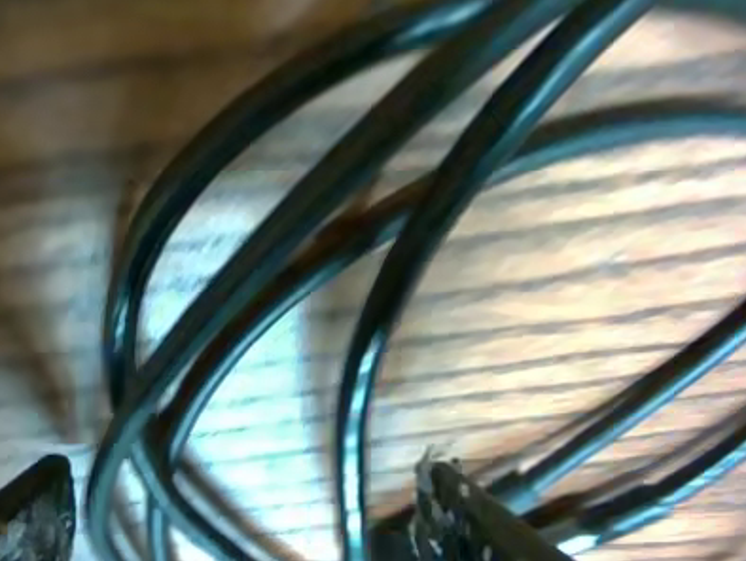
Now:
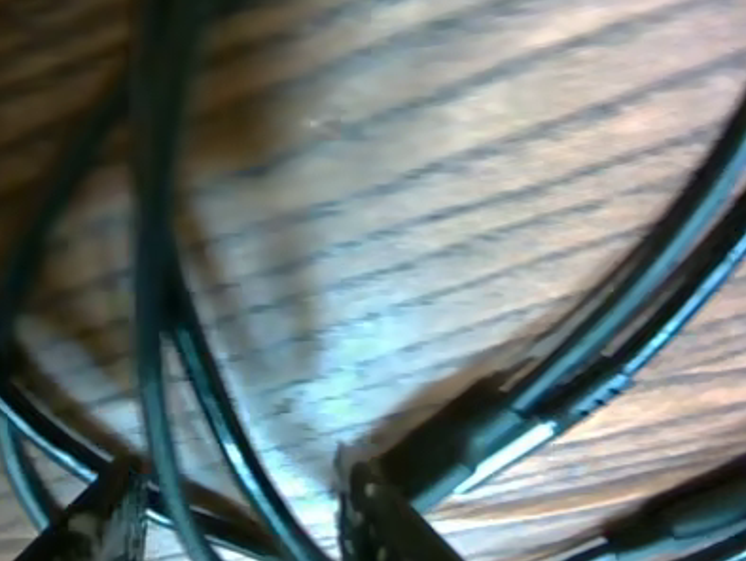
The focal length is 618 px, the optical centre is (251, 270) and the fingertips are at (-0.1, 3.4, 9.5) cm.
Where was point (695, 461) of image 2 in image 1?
out of view
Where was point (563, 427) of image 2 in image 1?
[603, 540]
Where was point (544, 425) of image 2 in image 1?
[581, 536]
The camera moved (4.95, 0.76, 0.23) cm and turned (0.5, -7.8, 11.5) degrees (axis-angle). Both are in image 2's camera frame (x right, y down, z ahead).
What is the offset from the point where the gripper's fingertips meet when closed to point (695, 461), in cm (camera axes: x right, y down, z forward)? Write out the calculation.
In image 1: out of view, so can't triangulate
Estimated depth ≈ 13.0 cm
Right of the camera ≈ 9.5 cm
Down from the camera ≈ 4.1 cm
Offset = (right, down, depth) - fingertips = (9.5, 4.1, 13.0) - (-0.1, 3.4, 9.5) = (9.6, 0.7, 3.5) cm
Between the fingers? no
